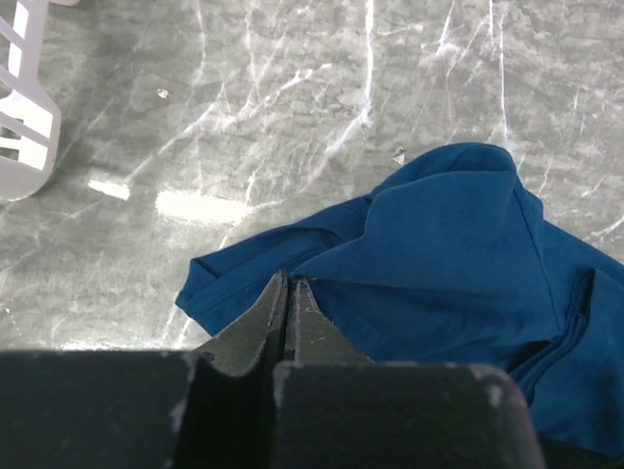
point column 562, row 449 distance from lens: 10.1 inches
point column 616, row 449 depth estimate: 11.5 inches
point column 578, row 91 camera distance: 12.7 inches
further back: point column 520, row 417 or point column 367, row 332: Point column 367, row 332
estimated depth of point column 210, row 153: 11.1 inches
point column 138, row 92 camera range: 10.9 inches
